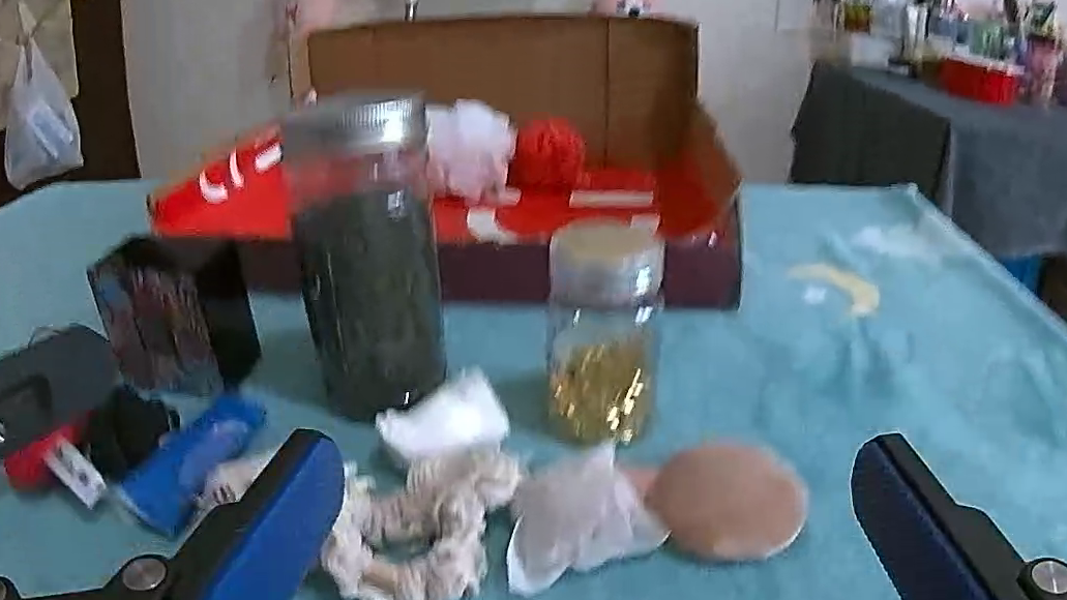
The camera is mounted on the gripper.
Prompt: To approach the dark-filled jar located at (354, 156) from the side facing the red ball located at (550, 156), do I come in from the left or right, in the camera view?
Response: right

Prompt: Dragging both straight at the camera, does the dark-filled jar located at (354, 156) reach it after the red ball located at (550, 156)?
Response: no

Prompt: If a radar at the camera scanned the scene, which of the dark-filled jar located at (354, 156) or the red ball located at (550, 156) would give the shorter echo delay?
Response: the dark-filled jar

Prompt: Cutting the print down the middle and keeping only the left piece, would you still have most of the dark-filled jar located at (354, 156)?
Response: yes

